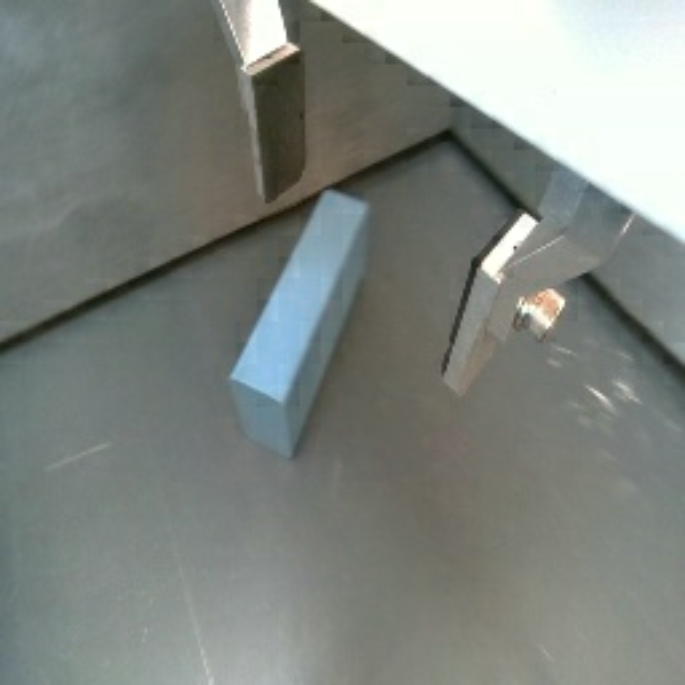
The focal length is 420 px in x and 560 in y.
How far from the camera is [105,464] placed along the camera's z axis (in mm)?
198

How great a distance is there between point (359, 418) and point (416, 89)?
0.625ft

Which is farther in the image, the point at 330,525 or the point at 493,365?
the point at 493,365

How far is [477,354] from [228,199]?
0.186 m

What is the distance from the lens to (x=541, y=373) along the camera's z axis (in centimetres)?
22.2

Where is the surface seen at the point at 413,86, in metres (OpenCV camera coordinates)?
(0.056, -0.137, 0.295)

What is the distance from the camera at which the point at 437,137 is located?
0.320 m

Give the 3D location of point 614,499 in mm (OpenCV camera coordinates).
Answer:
(129, 53, 191)

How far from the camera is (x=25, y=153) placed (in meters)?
0.217

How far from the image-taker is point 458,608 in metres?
0.169

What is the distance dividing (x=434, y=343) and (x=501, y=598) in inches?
3.93

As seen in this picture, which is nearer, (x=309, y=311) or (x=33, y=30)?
(x=309, y=311)

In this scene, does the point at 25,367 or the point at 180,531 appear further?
the point at 25,367

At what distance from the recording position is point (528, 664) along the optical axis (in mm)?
160

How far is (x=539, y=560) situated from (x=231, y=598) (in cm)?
13.1

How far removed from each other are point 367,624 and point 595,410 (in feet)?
0.462

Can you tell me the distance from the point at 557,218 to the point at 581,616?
137 millimetres

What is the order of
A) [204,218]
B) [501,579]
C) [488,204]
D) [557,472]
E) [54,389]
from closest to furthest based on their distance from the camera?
[501,579], [557,472], [54,389], [204,218], [488,204]

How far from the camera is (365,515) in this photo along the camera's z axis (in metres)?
0.187

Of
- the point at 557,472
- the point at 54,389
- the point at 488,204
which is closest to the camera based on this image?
the point at 557,472

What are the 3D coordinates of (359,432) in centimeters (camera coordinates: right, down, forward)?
(1.2, 3.2, 20.6)

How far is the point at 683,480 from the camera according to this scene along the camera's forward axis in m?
0.195

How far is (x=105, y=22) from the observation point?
223 mm
